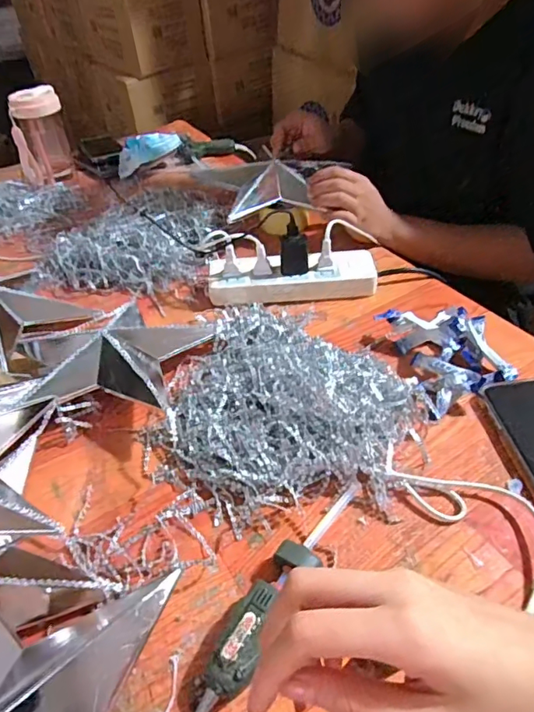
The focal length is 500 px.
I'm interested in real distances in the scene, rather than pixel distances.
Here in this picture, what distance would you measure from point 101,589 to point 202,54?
1930mm

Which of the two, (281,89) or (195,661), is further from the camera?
(281,89)

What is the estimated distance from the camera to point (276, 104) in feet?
6.26

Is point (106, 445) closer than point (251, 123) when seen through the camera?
Yes

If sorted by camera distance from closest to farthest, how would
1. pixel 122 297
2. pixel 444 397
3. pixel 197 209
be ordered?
pixel 444 397
pixel 122 297
pixel 197 209

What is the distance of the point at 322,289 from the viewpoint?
0.66m

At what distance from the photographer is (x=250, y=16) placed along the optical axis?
1839 millimetres

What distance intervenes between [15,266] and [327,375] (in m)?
0.58

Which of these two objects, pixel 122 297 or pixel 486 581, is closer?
pixel 486 581

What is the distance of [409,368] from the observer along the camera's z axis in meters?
0.56

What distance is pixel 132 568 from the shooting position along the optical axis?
15.76 inches

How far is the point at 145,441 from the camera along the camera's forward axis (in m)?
0.51

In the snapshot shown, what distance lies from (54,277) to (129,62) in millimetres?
1278

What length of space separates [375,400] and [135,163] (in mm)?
766

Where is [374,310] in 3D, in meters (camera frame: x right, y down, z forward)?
(0.141, -0.060, 0.654)

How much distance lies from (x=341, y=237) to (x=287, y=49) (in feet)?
4.47

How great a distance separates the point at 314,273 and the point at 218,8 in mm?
1653

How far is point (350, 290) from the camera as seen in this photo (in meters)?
0.67

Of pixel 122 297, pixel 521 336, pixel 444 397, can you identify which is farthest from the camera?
pixel 122 297

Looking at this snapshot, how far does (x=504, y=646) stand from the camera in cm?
19.5

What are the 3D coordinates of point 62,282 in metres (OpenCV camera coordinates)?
(-0.304, -0.110, 0.739)

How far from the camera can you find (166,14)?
1.59 meters

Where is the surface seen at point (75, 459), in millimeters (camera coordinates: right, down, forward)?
(-193, 104, 499)
